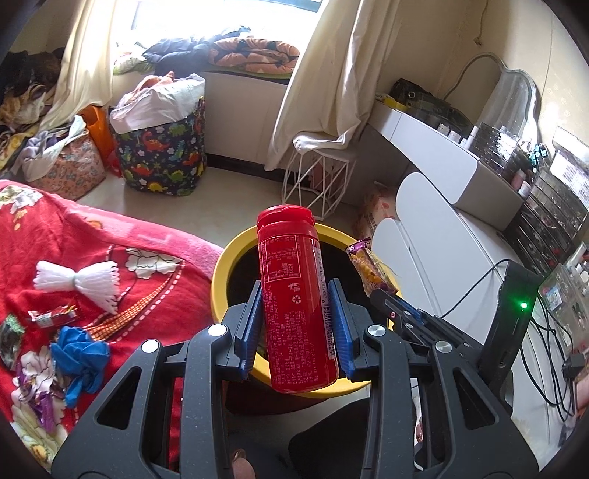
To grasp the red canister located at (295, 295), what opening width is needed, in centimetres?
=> ~3.0 centimetres
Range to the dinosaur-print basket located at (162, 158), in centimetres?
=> ~90.9 centimetres
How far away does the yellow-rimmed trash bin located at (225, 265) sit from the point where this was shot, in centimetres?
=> ~26.9 centimetres
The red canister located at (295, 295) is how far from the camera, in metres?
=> ~0.098 metres
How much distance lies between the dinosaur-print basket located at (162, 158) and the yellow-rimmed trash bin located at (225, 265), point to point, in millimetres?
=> ~931 millimetres
